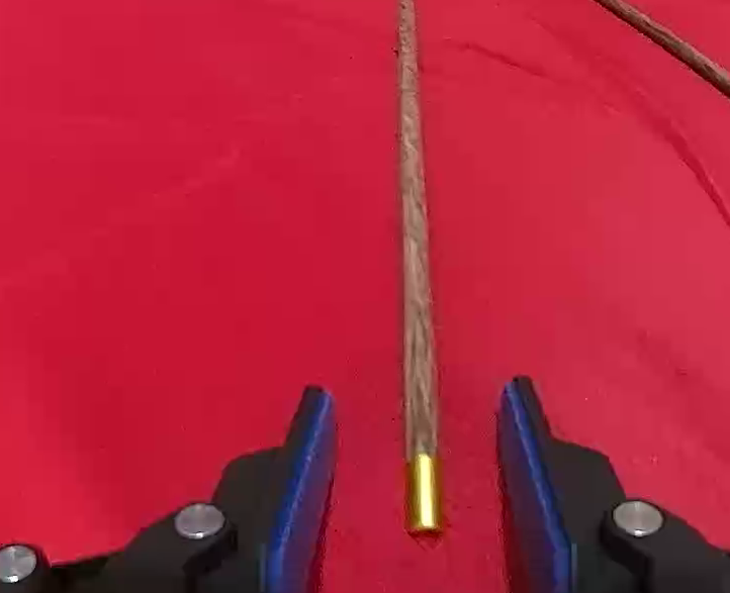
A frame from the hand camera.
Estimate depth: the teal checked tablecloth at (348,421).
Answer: Not in the image
quick q: the red tablecloth at (11,230) farther from cam than the spot at (307,358)? (yes/no)
Answer: Yes
What's the depth of the spot at (242,475) in this frame?
Answer: 3.6 inches
Could you tell me how far apart the spot at (637,197) and the spot at (396,343) really are?
Answer: 3.4 inches
